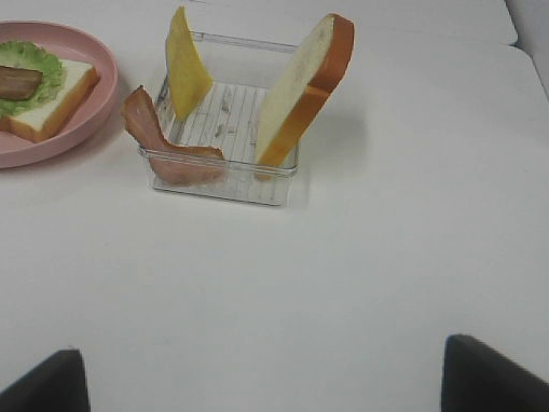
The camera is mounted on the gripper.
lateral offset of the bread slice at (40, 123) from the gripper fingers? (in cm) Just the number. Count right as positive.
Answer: -18.6
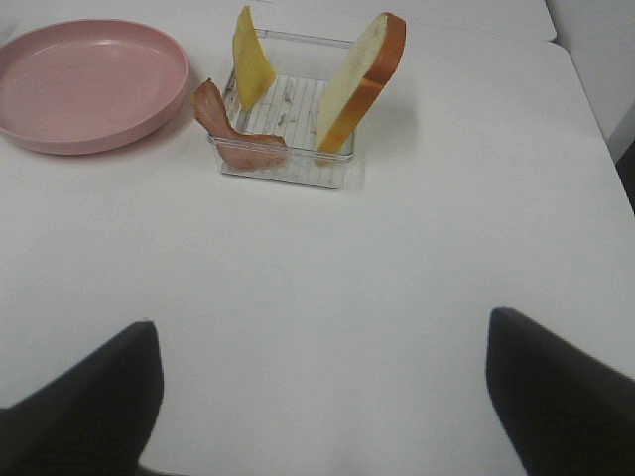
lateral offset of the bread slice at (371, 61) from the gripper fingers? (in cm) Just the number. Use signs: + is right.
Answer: 5.2
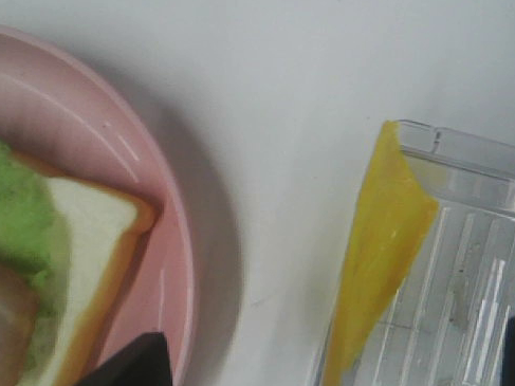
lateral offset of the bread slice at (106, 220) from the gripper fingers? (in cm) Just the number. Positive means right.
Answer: -8.3
